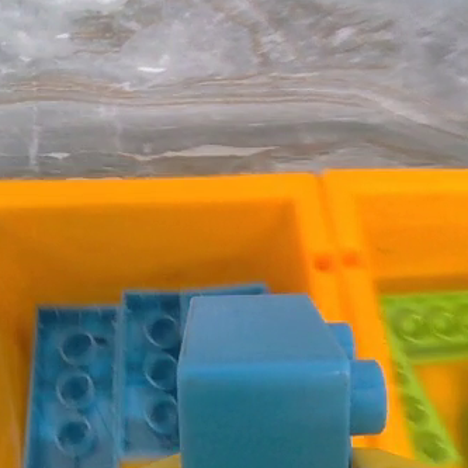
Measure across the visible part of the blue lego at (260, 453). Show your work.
Real size ≈ 1.9 cm
Edges: (182, 453), (349, 453)
Apparent size = 349 − 182 = 167 px
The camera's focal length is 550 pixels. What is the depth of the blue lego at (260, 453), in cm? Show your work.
Distance from the camera = focal length × real size / apparent size = 550 × 1.9 / 167 = 6.3 cm
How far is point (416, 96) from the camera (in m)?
0.32
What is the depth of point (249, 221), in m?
0.20
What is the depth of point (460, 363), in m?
0.26
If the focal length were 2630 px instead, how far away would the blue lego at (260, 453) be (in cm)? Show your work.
Distance from the camera = focal length × real size / apparent size = 2630 × 1.9 / 167 = 29.9 cm
